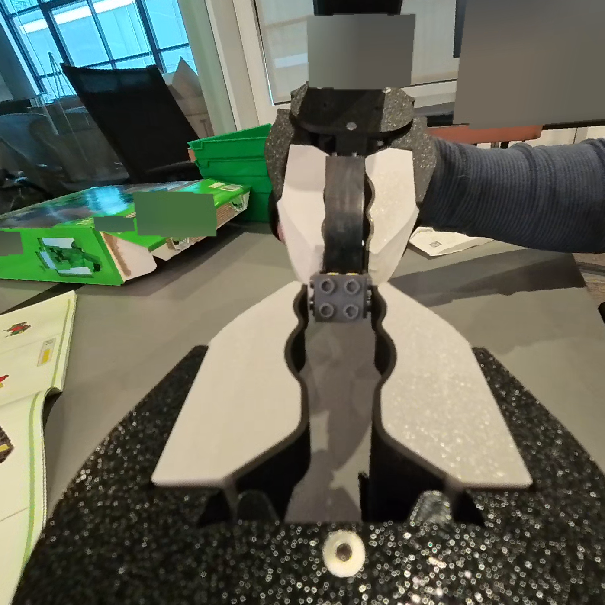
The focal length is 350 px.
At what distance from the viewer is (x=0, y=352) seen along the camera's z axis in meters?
0.362

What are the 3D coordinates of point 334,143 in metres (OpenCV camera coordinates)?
(0.020, -0.091, 0.203)

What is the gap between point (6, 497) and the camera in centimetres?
21.2

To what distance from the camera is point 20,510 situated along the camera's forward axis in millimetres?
205

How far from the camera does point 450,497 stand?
0.195ft

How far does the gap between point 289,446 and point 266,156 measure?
16.4 cm

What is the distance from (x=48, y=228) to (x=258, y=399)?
0.474 m

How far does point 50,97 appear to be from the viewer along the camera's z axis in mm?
4585

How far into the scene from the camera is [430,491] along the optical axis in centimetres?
5.8

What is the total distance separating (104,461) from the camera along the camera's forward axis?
0.069 m

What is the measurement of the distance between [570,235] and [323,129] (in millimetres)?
241

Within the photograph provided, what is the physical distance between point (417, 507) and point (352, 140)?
0.190m

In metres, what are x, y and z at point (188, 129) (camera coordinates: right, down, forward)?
(-0.454, -0.716, 1.531)

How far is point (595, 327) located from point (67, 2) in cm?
607.2

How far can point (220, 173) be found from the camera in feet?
1.895

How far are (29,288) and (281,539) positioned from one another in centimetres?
58.2

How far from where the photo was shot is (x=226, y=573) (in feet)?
0.157

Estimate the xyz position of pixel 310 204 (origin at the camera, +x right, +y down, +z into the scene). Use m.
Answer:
(0.006, -0.048, 0.173)
